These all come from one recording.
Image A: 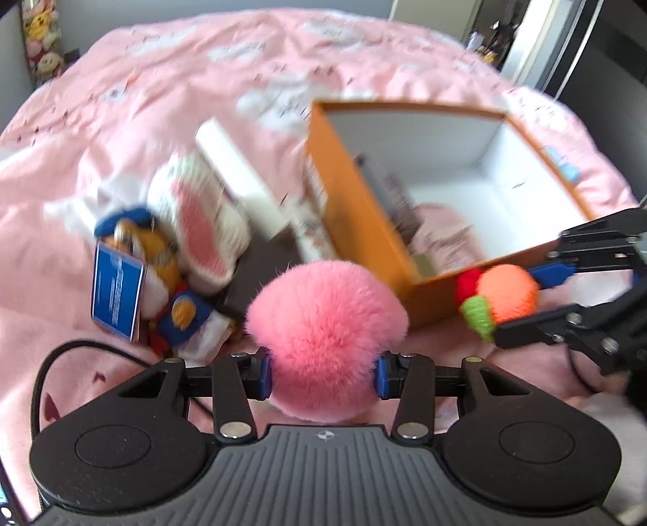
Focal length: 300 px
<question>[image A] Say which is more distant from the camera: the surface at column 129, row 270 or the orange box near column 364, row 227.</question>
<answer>The orange box near column 364, row 227.</answer>
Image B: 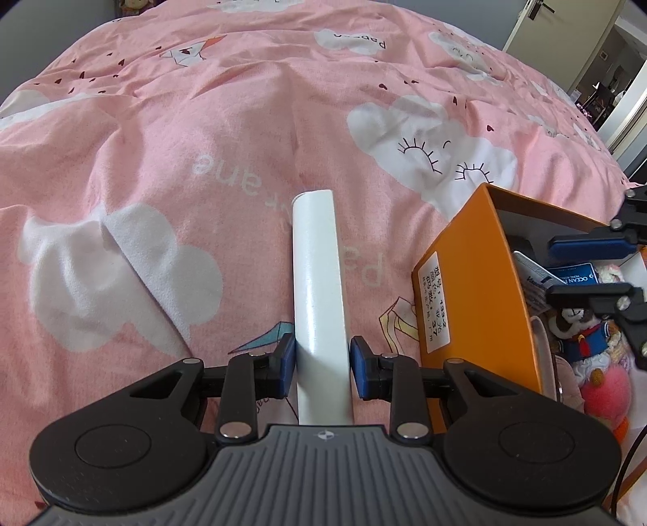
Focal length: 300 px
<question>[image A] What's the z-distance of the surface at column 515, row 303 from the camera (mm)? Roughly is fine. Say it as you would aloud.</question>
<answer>One hundred forty-six millimetres.</answer>
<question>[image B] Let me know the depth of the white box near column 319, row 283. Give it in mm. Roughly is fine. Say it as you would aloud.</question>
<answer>One hundred fifty-three millimetres.</answer>
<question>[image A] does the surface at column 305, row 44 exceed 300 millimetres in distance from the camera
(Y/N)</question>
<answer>Y.</answer>
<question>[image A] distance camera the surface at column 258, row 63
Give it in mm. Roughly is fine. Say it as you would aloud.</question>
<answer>Four hundred forty-seven millimetres.</answer>
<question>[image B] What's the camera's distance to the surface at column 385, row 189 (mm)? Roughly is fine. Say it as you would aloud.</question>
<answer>Two hundred sixty-two millimetres.</answer>
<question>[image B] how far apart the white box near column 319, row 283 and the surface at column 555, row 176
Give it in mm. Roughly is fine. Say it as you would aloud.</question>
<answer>Three hundred seventy-eight millimetres.</answer>
